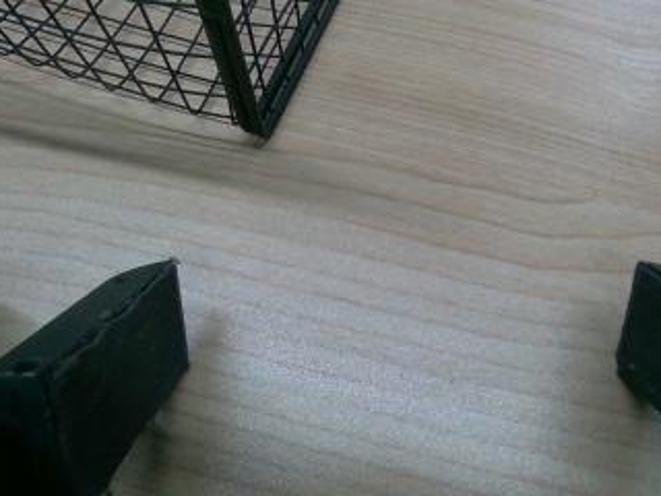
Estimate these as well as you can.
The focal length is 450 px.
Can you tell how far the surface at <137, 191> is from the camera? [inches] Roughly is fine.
It's 5 inches away.
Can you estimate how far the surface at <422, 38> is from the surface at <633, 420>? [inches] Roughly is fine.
Somewhere around 5 inches.
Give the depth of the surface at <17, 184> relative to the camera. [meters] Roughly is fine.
Its depth is about 0.12 meters.
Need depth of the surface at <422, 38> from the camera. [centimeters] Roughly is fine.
It's 14 centimeters away.
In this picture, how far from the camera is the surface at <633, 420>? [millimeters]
It's roughly 86 millimeters from the lens.
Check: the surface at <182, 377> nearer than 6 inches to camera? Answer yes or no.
yes
